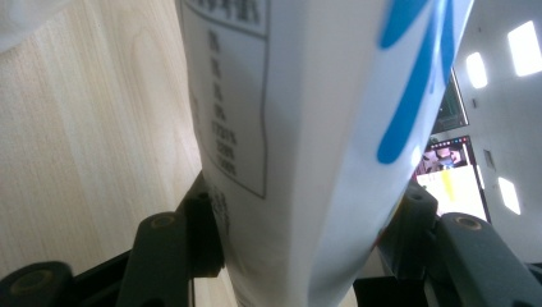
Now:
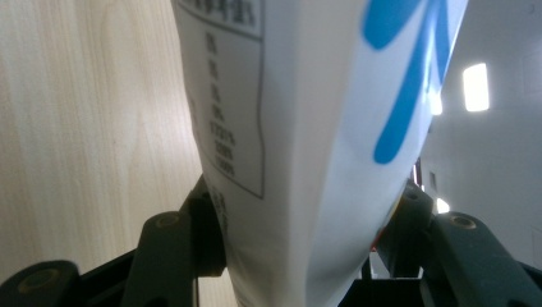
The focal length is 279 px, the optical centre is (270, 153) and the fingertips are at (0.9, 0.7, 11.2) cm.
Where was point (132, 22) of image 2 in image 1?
[159, 49]
